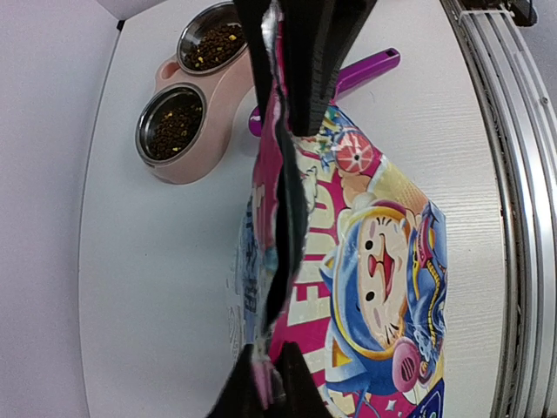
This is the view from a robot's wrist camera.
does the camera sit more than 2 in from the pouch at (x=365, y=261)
yes
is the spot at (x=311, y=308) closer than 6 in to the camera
yes
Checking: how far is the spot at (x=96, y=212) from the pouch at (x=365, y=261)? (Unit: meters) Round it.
0.53 m
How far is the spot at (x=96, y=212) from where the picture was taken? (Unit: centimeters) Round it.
51 cm
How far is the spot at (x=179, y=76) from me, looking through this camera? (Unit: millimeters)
421 mm
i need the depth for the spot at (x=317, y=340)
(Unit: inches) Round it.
4 in
